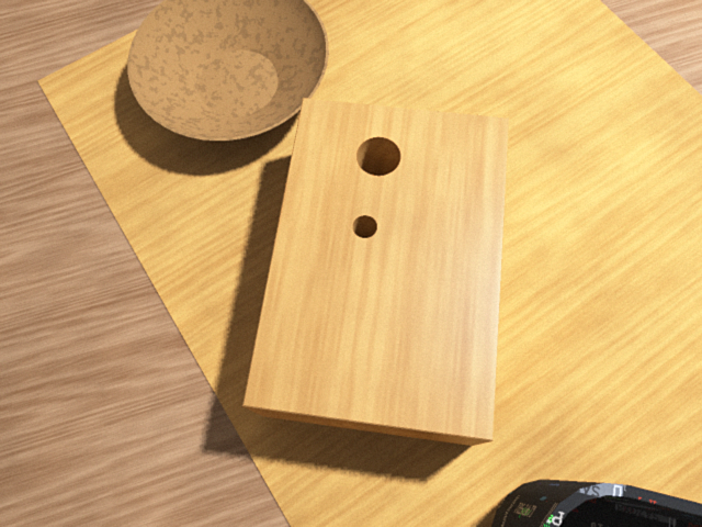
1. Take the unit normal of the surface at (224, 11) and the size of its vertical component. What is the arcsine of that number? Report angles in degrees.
Around 51 degrees.
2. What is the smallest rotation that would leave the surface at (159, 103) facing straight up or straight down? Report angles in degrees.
Around 42 degrees.
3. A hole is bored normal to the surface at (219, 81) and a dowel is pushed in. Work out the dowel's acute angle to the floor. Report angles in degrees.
Around 90 degrees.
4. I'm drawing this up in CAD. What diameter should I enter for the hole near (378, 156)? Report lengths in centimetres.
Around 2.1 cm.
